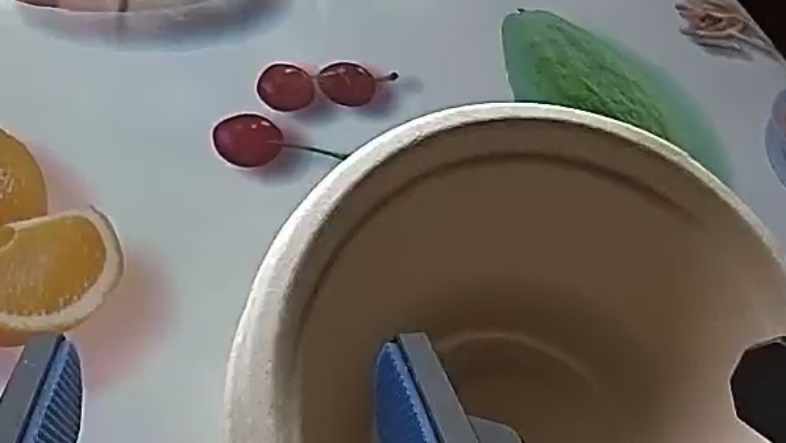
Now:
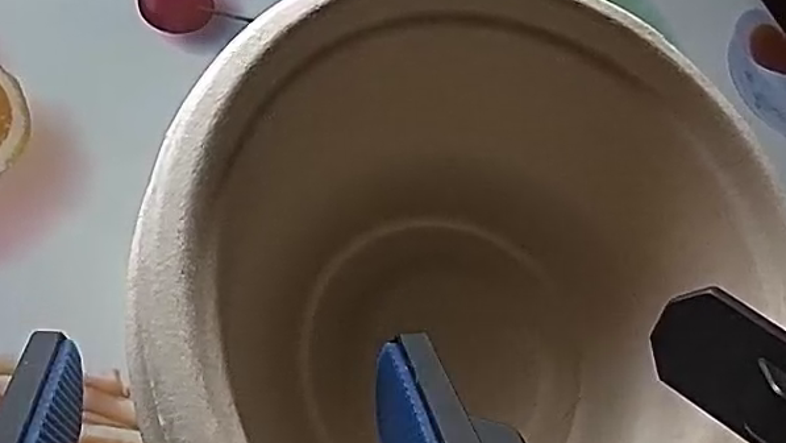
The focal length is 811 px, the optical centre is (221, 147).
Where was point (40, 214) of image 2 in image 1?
[135, 341]
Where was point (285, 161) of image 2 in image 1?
[354, 297]
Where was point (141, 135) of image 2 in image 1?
[223, 265]
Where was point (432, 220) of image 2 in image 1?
[486, 334]
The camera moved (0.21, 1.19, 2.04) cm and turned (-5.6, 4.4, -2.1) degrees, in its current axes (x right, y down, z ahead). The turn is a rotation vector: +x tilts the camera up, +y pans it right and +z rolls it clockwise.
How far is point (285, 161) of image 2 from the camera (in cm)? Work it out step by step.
Same point in image 1: (354, 297)
Lens distortion: small
Without the rotation = (354, 297) rotated by (5.6, -4.4, 2.1) degrees = (285, 219)
Parallax in y = 219 - 161 = 58 px
Pixels from centre = 219 - 147 = 72 px
Depth = (focal length * move down - pixels from centre * move ahead) / parallax = (811 * 1.19 - 72 * 2.04) / 58 = (965.09 - 146.88) / 58 = 818.21 / 58 = 14.1 cm
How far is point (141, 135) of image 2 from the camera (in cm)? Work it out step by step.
Same point in image 1: (223, 265)
Lens distortion: small
Without the rotation = (223, 265) rotated by (5.6, -4.4, 2.1) degrees = (158, 184)
Parallax in y = 184 - 135 = 49 px
Pixels from centre = 184 - 147 = 37 px
Depth = (focal length * move down - pixels from centre * move ahead) / parallax = (811 * 1.19 - 37 * 2.04) / 49 = (965.09 - 75.48) / 49 = 889.61 / 49 = 18.2 cm
